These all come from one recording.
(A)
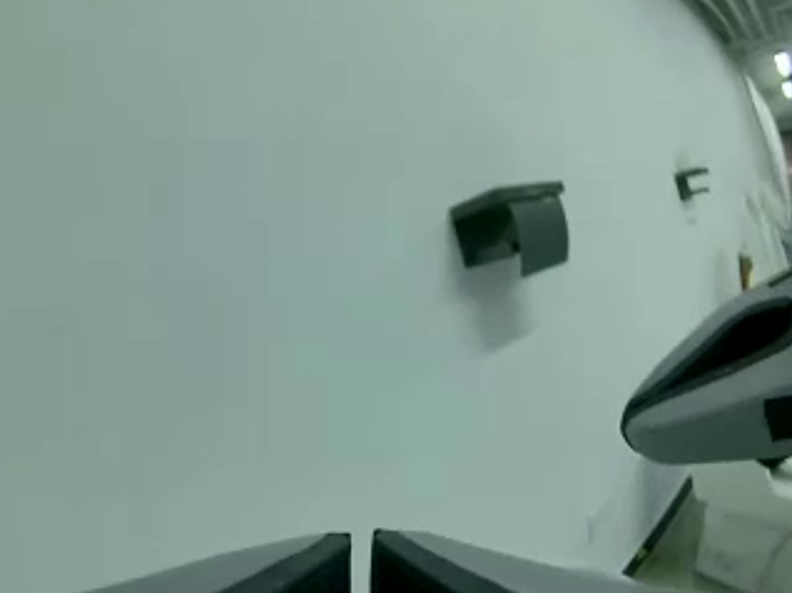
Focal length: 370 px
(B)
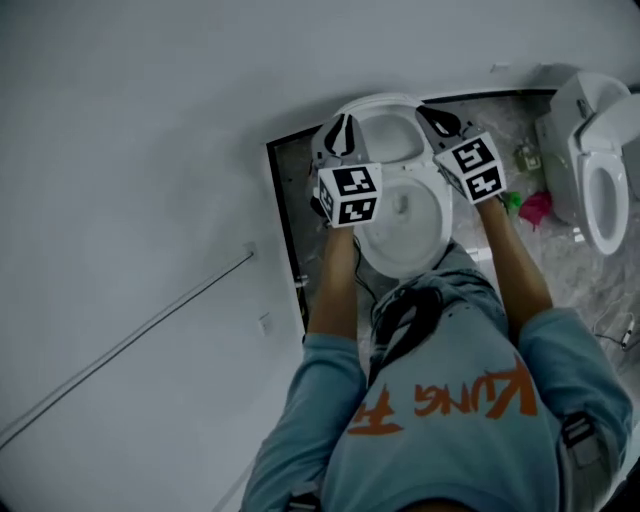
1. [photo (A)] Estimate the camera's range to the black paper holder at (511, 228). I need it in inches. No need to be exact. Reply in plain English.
From where the picture was taken, the black paper holder at (511, 228) is about 19in away.
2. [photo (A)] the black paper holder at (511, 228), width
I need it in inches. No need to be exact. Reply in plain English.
The black paper holder at (511, 228) is approximately 4in in width.
